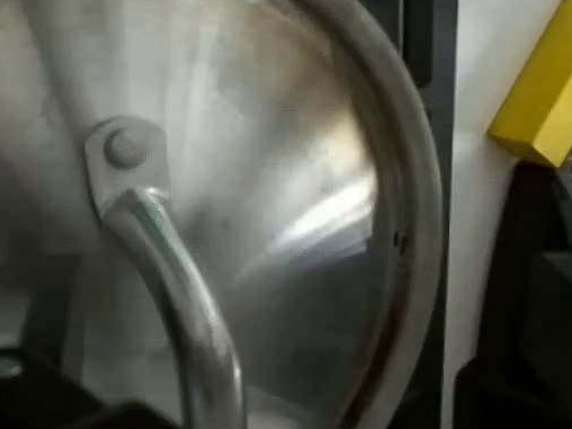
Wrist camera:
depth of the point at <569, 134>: 42.7 cm
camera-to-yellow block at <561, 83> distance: 42.0 cm
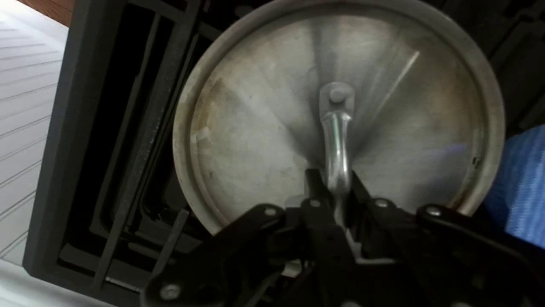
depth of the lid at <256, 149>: 19.1 cm
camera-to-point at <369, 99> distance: 17.8 cm
